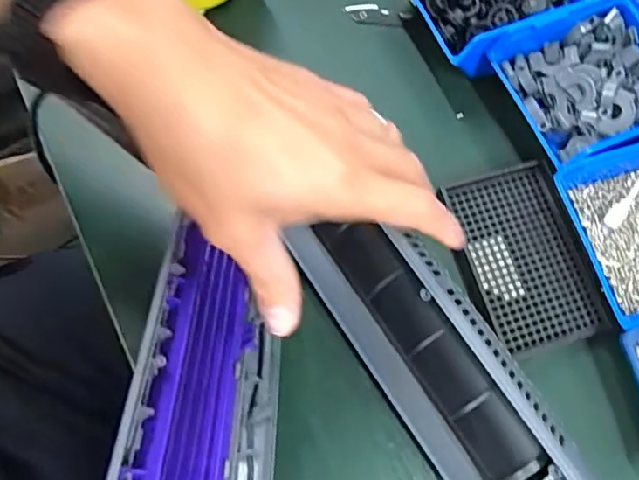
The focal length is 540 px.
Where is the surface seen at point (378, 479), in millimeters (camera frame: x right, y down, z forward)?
(39, 153, 348)

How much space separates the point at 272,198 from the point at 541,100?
294mm

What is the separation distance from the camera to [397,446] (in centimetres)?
35.1

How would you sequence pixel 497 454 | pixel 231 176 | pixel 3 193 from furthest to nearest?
pixel 3 193, pixel 497 454, pixel 231 176

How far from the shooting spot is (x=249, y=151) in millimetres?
232

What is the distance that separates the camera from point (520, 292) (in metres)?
0.38

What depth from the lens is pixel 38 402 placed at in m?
0.47

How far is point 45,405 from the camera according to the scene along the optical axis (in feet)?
1.56

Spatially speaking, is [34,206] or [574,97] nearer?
[574,97]

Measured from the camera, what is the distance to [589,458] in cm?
35.7

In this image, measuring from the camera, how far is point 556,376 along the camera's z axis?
0.37m

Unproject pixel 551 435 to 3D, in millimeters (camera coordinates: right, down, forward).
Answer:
(128, 107, 285)

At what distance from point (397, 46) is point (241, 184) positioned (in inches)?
11.31

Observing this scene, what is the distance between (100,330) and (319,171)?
361 millimetres

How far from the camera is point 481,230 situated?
1.279ft

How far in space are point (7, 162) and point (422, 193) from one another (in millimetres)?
560

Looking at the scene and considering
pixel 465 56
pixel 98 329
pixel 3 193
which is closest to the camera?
pixel 465 56

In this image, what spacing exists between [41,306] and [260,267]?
34.5 centimetres

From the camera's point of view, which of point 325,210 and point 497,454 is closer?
point 325,210

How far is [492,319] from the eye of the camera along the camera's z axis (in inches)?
14.41

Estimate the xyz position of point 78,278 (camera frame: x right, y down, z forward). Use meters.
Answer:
(-0.227, 0.036, 0.553)

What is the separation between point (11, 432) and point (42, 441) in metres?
0.02

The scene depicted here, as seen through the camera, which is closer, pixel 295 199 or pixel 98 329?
pixel 295 199
